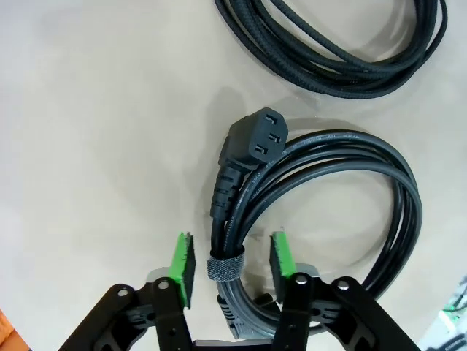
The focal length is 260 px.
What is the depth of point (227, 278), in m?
0.130
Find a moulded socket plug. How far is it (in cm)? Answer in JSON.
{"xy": [255, 139], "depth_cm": 10.5}
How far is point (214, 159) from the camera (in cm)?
14.9
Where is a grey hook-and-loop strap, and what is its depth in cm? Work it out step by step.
Location: (225, 266)
Edge pixels: (207, 271), (243, 266)
Apparent size = sqrt((243 - 207)^2 + (271 - 266)^2) = 36 px
Real size ≈ 1.8 cm
Depth = focal length * real size / apparent size = 260 * 1.8 / 36 = 13.0 cm
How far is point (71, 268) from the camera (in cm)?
18.0
